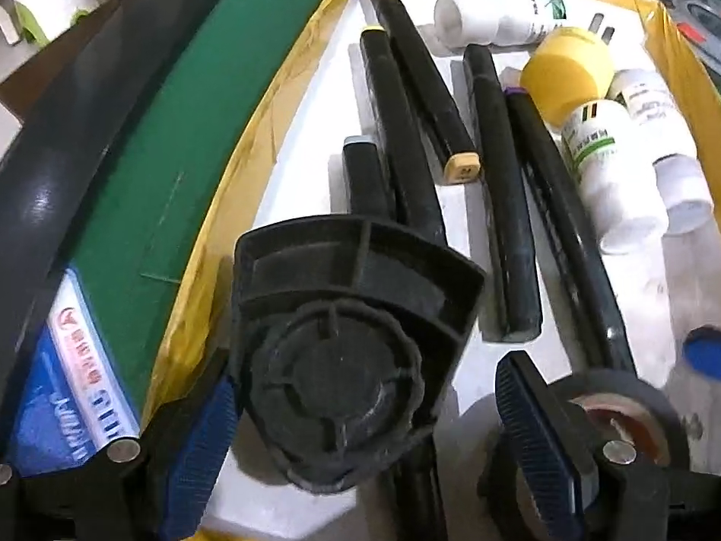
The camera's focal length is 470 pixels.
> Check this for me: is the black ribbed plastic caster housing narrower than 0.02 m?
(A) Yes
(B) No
B
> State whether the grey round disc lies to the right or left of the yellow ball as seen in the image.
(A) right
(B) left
A
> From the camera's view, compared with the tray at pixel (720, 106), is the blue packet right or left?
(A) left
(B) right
A
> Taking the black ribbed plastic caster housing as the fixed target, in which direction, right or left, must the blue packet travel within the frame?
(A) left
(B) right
B
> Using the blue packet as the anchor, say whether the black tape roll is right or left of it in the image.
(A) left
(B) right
B
